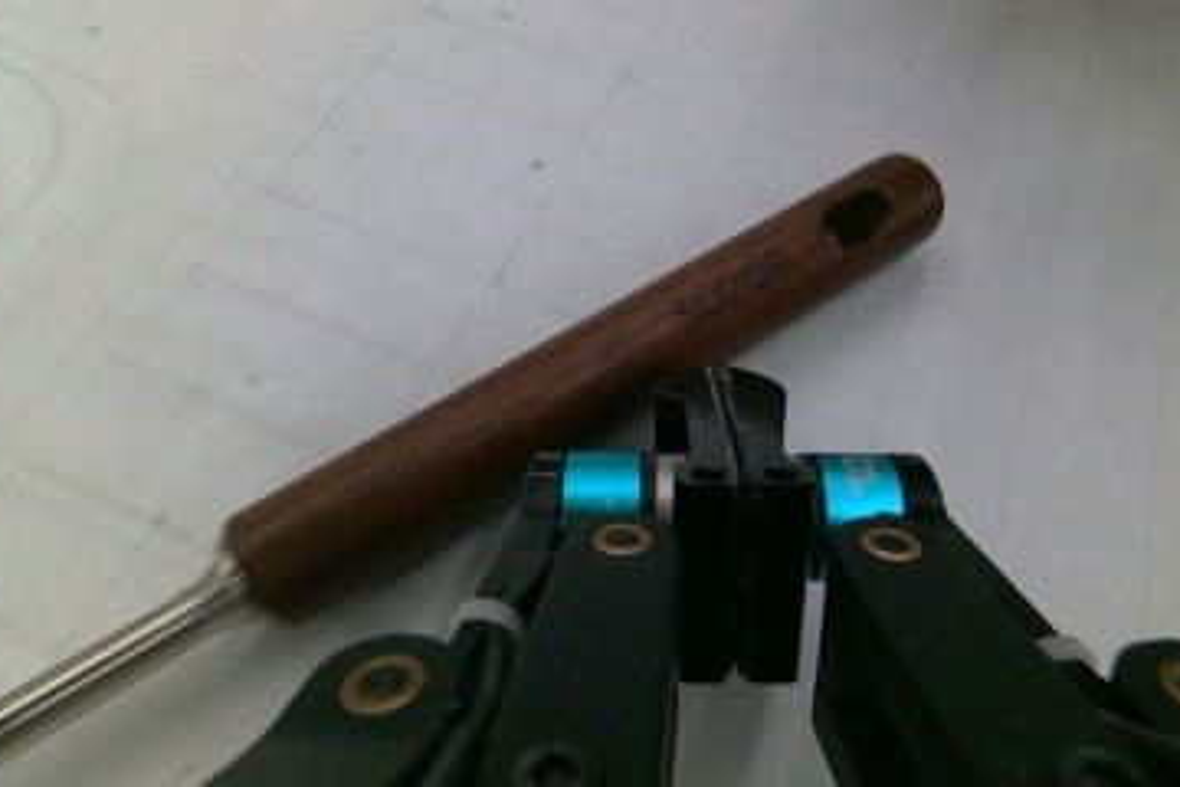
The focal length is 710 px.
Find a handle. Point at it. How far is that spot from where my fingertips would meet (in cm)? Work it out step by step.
Where the fingertips would meet: at (706, 440), depth ≈ 11.4 cm
Handle: at (608, 375), depth ≈ 10.4 cm
Forward = object depth − fingertip depth = 10.4 − 11.4 = -1.0 cm
Right of the fingertips ≈ -1.5 cm
Down from the fingertips ≈ -1.0 cm
Total distance = √(forward² + right² + down²) = √((-1.0)² + (-1.5)² + (-1.0)²) = 2.1 cm
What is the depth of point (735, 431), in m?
0.082
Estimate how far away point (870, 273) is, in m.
0.129
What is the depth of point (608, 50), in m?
0.156
